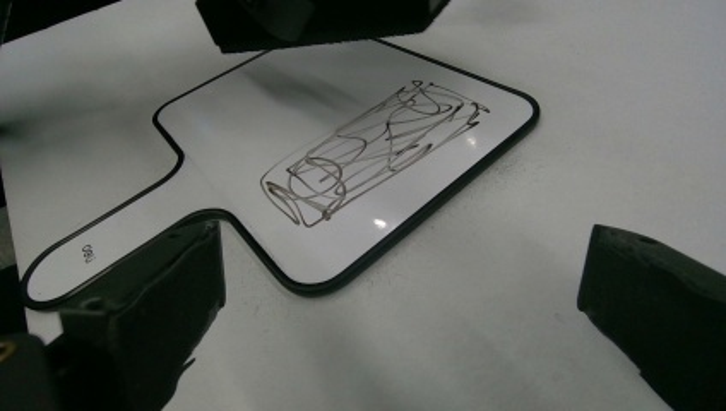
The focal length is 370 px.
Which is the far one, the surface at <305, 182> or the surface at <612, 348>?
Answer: The surface at <305, 182>
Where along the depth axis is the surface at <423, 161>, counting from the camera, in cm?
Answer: Around 18.4 centimeters
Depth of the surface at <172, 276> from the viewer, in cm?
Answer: Around 6.8 centimeters
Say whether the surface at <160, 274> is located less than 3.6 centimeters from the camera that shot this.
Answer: No
